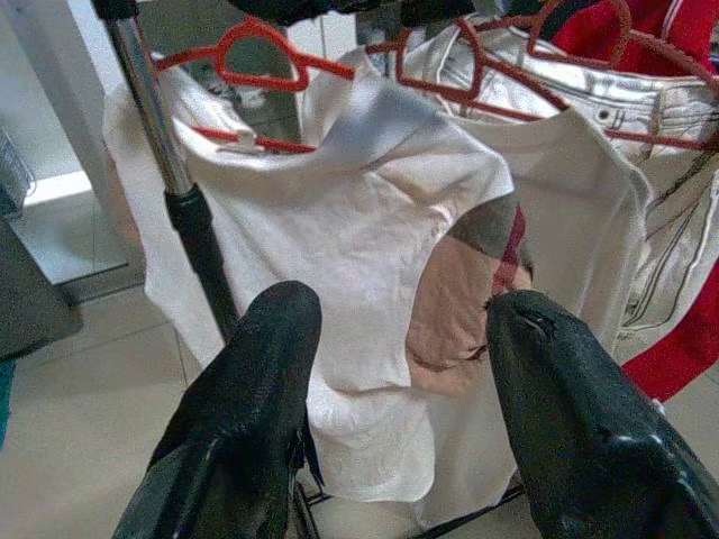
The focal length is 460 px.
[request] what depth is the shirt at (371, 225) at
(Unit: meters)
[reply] 0.365 m from the camera.
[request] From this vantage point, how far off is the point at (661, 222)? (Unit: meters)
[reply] The depth is 0.459 m.
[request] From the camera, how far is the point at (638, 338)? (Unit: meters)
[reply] Roughly 0.467 m.
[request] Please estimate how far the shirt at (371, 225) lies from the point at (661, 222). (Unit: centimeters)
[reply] approx 30.8 cm
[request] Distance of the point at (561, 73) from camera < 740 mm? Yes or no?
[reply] Yes.
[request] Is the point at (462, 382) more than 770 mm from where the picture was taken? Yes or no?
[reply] No.
